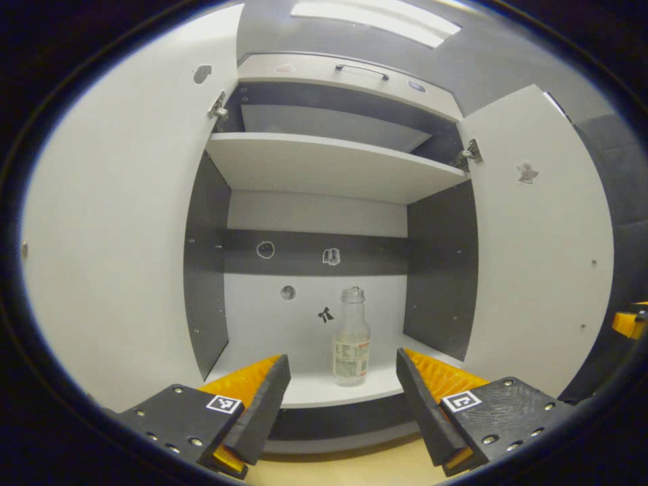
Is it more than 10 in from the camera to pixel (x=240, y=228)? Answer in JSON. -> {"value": true}
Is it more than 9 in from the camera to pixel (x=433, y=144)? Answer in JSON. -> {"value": true}
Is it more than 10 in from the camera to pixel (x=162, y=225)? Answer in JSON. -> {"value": false}
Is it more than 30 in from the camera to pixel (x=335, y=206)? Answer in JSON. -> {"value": false}
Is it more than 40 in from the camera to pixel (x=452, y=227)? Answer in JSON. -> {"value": false}
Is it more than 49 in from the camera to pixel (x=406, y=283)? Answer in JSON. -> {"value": false}
